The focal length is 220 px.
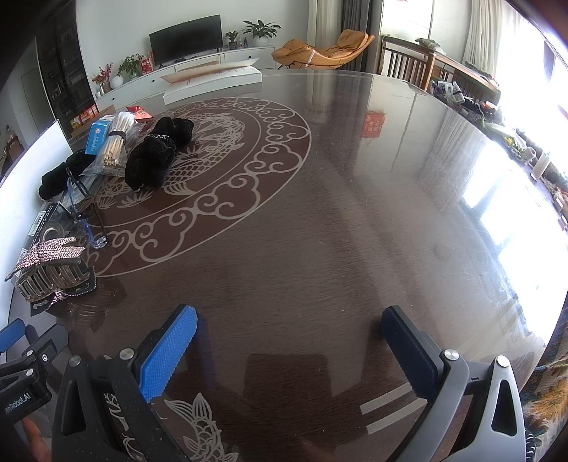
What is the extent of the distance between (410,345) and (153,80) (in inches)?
120.93

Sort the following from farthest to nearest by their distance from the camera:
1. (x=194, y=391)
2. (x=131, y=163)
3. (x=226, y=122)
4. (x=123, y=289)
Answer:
(x=226, y=122) → (x=131, y=163) → (x=123, y=289) → (x=194, y=391)

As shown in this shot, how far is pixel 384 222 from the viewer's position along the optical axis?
149mm

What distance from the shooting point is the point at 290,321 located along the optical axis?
112 millimetres

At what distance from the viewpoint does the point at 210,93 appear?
33.0 centimetres

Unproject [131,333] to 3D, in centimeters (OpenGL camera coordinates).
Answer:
(-9.7, -5.6, -10.2)

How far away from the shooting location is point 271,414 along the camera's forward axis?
84mm

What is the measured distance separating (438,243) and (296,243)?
0.11 metres

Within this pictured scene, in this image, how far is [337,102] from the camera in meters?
0.28

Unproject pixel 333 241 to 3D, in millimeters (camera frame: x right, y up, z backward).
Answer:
(30, 2, -140)

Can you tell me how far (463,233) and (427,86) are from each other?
2014 millimetres

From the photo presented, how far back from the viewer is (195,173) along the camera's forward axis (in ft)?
0.59

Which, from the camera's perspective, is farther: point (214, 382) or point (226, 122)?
point (226, 122)

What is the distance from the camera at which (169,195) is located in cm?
16.7

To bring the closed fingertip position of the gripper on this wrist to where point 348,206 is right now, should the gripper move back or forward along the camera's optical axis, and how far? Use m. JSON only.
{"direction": "forward", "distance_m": 0.028}

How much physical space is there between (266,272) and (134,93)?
10.192 feet

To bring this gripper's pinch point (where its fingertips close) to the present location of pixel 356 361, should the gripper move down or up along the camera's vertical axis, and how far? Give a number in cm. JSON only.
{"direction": "down", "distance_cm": 2.5}

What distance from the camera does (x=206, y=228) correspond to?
0.15 meters

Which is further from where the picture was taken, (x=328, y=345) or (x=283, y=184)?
(x=283, y=184)

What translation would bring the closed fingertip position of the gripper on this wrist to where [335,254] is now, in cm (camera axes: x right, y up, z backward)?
(2.9, 3.0, -0.6)

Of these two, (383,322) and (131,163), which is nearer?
(383,322)

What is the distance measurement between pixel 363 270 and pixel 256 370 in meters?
0.09

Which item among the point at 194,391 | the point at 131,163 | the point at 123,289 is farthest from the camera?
the point at 131,163

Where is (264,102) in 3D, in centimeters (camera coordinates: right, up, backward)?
(-3.5, 21.6, -28.1)

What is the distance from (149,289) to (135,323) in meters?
0.03

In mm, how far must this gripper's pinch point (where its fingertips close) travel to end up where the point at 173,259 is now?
82

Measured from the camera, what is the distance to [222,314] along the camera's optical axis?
113mm
